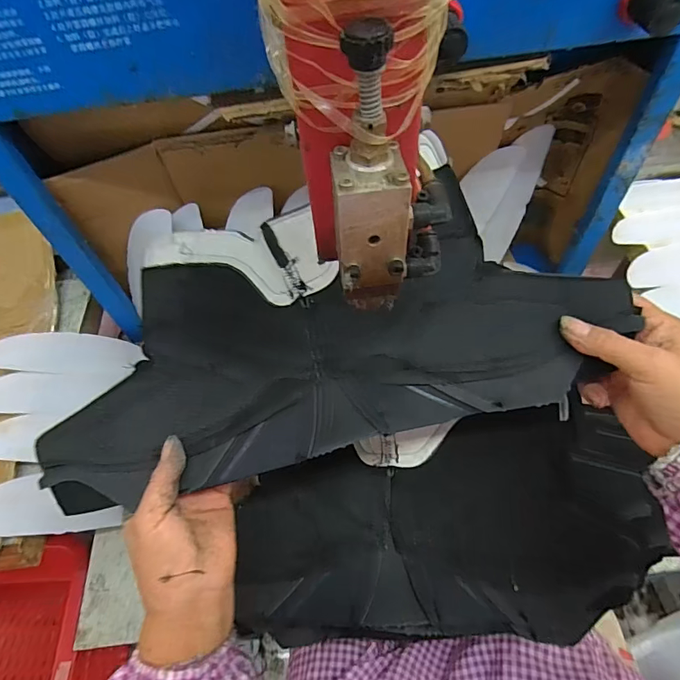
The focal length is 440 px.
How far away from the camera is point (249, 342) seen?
352 mm

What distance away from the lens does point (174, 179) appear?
0.518 meters

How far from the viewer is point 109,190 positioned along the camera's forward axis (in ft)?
1.625

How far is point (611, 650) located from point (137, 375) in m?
0.582

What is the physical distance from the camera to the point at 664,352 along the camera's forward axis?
283mm

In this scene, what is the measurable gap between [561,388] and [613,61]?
37.8 cm

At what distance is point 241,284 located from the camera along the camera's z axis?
1.219 ft

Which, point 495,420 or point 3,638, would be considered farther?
point 3,638

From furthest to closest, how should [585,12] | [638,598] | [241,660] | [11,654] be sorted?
[638,598], [11,654], [585,12], [241,660]

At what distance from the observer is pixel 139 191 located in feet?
1.680

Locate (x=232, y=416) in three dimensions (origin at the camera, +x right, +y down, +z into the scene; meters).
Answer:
(-0.081, 0.058, 0.331)

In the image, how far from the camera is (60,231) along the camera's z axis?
47.7 cm

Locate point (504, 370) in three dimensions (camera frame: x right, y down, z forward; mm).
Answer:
(123, 22, 328)

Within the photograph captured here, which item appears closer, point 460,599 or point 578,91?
point 460,599

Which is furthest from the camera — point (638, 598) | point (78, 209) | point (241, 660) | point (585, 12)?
point (638, 598)

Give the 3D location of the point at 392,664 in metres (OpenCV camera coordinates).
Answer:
(0.059, 0.366, 0.497)

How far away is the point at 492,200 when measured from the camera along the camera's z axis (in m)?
0.572

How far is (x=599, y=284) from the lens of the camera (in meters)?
0.320

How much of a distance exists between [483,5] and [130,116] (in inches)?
13.98

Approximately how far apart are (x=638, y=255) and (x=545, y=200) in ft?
0.467

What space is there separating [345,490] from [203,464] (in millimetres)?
132

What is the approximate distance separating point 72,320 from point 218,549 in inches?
17.45
